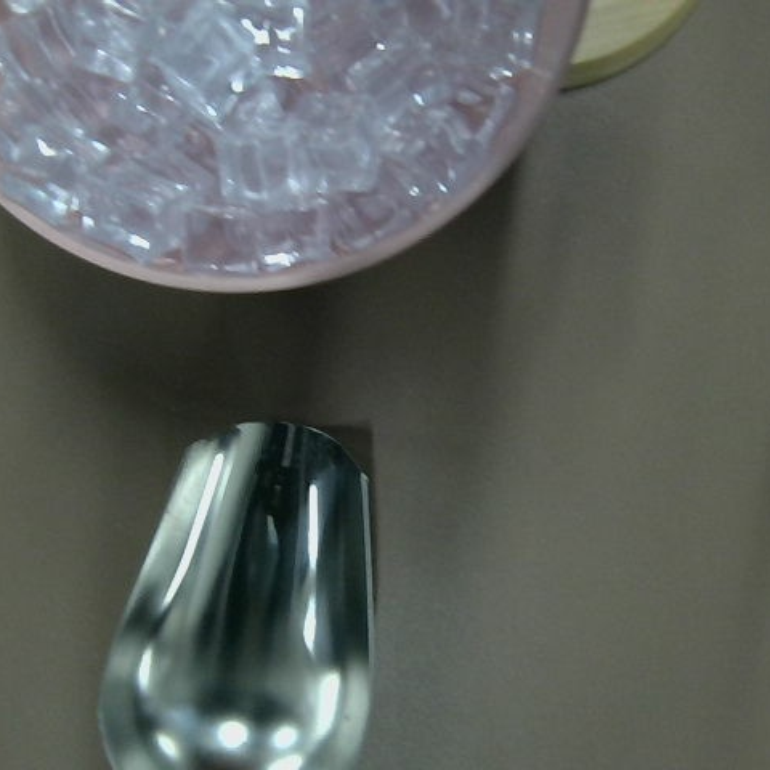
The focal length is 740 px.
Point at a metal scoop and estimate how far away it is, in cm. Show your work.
Position in the image: (241, 610)
Opposite edges: (130, 595), (374, 595)
Apparent size = 374 - 130 = 244 px
True size ≈ 9.5 cm
Depth = focal length · true size / apparent size = 740 · 9.5 / 244 = 28.8 cm
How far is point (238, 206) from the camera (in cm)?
23.8
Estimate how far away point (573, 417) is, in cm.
30.7
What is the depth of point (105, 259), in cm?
21.9
